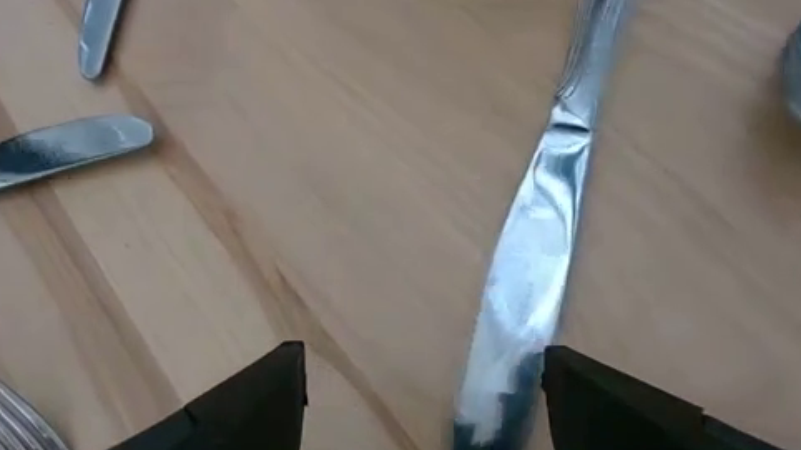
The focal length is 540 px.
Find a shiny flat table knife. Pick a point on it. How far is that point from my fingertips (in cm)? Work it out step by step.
Where the fingertips would meet: pixel (429, 360), depth ≈ 10.9 cm
Shiny flat table knife: pixel (524, 314), depth ≈ 13.3 cm
Forward = object depth - fingertip depth = 13.3 - 10.9 = 2.4 cm
Right of the fingertips ≈ 2.6 cm
Down from the fingertips ≈ -0.7 cm
Straight-line distance = √(forward² + right² + down²) = √(2.4² + 2.6² + (-0.7)²) = 3.6 cm
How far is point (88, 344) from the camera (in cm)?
17.1
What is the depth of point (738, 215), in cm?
12.6
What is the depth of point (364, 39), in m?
0.169
